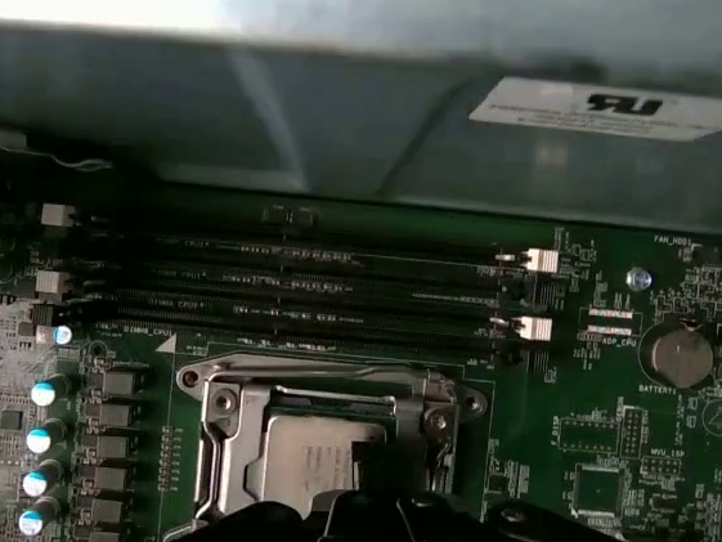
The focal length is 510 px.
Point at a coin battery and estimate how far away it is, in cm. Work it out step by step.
Location: (675, 354)
Edges: (651, 359), (713, 359)
Apparent size = 713 − 651 = 62 px
True size ≈ 2.0 cm
Depth = focal length × true size ÷ apparent size = 510 × 2.0 ÷ 62 = 16.5 cm
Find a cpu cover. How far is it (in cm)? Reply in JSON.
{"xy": [234, 440], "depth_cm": 16.2}
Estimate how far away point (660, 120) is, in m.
0.062
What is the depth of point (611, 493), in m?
0.170
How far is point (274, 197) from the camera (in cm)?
16.8
